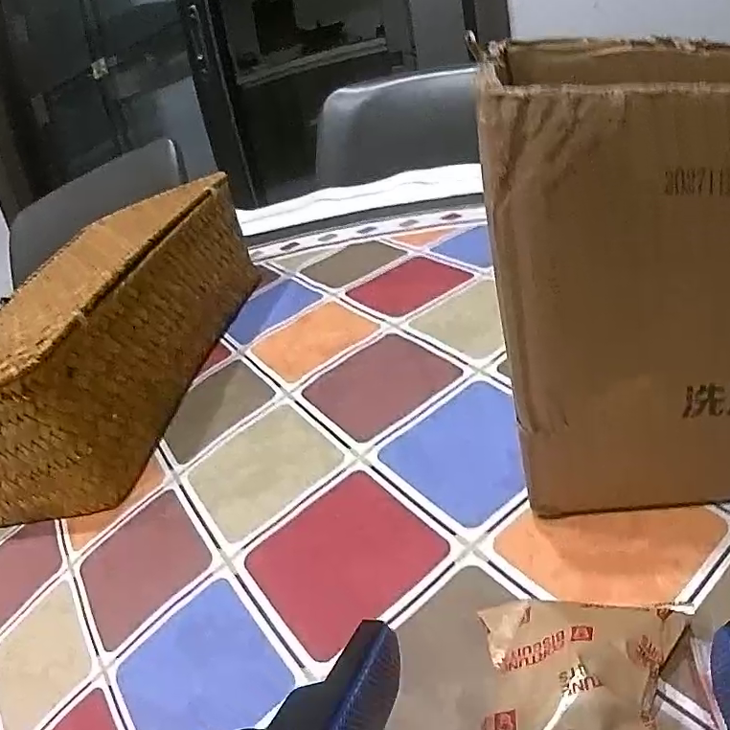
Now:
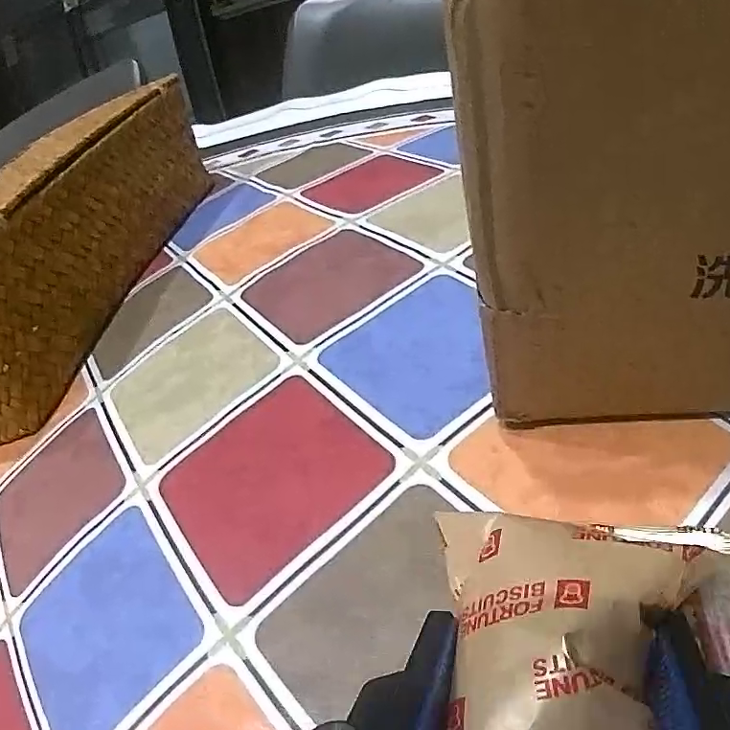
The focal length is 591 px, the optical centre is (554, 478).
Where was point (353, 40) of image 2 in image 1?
[380, 130]
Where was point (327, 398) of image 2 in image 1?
[388, 491]
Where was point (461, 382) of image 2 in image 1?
[501, 479]
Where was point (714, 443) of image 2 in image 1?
[707, 526]
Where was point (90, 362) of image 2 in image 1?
[163, 446]
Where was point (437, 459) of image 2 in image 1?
[484, 544]
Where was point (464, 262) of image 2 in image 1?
[497, 368]
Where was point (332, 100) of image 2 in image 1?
[365, 191]
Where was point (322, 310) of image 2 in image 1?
[377, 411]
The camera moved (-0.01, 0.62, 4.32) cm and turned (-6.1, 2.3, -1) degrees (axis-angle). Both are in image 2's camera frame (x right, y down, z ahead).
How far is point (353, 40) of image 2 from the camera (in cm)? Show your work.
Match in image 1: (380, 130)
Lens distortion: too large to triangulate
Depth ≈ 44.8 cm
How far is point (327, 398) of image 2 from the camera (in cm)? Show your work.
Match in image 1: (388, 491)
Lens distortion: too large to triangulate
Depth ≈ 19.1 cm
